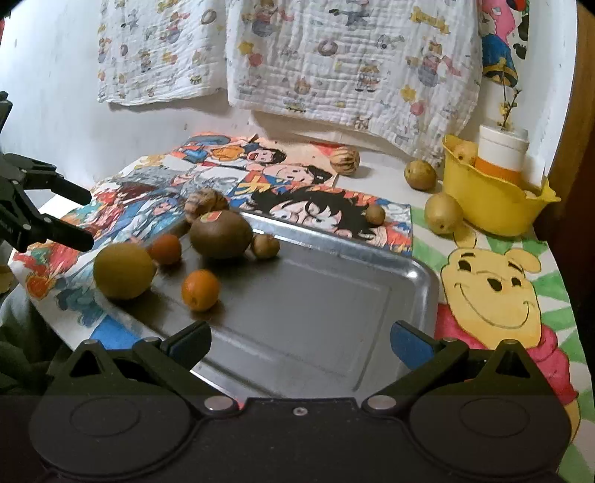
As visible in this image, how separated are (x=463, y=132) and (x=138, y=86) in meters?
0.781

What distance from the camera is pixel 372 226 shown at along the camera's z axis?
0.354 metres

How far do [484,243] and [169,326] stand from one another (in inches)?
16.01

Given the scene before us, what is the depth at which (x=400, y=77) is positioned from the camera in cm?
38.0

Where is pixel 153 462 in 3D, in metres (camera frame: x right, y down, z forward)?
(-0.025, 0.036, 0.033)

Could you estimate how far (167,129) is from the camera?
2.049ft

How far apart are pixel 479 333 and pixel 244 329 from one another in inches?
8.78

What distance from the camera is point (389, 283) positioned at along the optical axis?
0.265 m

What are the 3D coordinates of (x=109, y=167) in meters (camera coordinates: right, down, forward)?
(-0.686, -0.317, 0.786)

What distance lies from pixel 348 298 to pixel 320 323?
4.0 centimetres

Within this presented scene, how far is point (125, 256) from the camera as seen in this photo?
0.209m

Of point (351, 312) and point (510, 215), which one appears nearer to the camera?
point (351, 312)

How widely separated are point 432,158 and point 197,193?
1.333 ft

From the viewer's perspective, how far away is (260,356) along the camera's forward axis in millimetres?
200

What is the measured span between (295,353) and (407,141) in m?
0.415

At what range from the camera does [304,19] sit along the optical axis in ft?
1.192

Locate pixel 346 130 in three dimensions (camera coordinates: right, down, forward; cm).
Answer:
(8.7, -23.9, 49.0)

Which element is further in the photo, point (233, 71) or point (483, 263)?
point (233, 71)

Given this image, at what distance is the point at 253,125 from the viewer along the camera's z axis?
527 millimetres

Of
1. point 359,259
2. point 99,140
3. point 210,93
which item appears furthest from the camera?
point 99,140

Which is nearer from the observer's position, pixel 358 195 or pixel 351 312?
pixel 351 312

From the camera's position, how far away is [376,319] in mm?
230

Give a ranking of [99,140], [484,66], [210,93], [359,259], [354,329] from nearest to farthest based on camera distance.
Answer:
[354,329] < [359,259] < [484,66] < [210,93] < [99,140]
